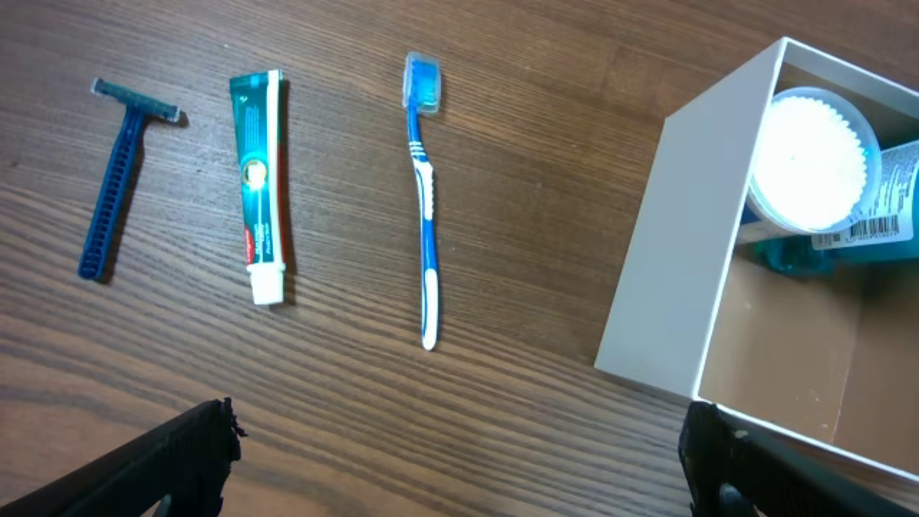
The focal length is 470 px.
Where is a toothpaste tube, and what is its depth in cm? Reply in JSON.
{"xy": [256, 86], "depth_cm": 28.6}
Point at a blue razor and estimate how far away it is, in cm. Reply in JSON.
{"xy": [141, 106], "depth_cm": 27.7}
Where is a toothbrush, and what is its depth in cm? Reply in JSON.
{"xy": [422, 66], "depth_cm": 30.0}
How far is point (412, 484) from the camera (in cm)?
28.2
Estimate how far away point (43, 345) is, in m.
0.265
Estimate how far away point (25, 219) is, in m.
0.271
